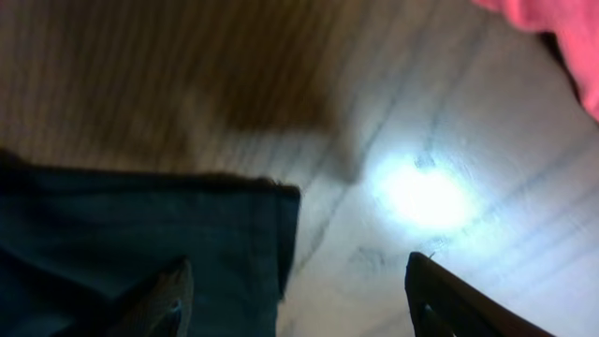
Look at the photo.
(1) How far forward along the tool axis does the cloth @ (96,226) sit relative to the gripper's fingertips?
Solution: 0.028m
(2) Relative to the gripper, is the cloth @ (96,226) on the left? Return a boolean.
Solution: true
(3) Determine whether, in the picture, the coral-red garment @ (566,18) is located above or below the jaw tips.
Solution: above
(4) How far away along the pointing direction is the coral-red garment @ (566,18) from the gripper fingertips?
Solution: 0.028m
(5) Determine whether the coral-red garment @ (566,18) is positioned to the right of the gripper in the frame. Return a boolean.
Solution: true
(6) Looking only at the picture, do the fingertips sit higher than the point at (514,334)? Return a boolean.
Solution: true
